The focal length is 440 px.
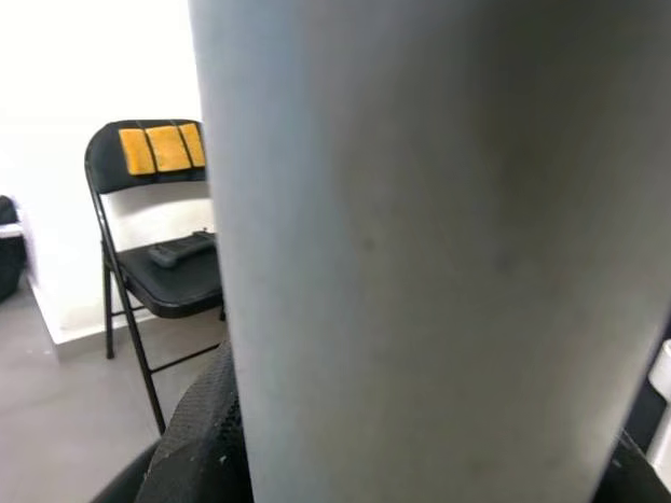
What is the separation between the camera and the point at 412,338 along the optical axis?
2.07 inches

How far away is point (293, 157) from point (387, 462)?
0.04m

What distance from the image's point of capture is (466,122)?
0.149 feet

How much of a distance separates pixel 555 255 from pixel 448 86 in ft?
0.07

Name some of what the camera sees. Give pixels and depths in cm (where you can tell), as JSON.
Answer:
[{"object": "black folding chair", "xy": [175, 290]}, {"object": "leg", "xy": [421, 255], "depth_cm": 5.0}]

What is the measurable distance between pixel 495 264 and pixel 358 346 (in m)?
0.02

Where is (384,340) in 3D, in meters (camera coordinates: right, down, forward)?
(0.006, 0.011, 0.053)

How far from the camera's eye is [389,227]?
0.161 ft

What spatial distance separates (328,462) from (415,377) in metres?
0.02

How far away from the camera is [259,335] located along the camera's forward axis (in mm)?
61

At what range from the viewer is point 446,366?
0.05 metres

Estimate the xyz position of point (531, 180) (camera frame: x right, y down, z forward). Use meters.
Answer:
(0.021, -0.008, 0.047)

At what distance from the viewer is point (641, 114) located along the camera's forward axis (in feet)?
0.15

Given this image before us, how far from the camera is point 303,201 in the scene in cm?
5.1

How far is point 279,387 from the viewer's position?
6.1 centimetres
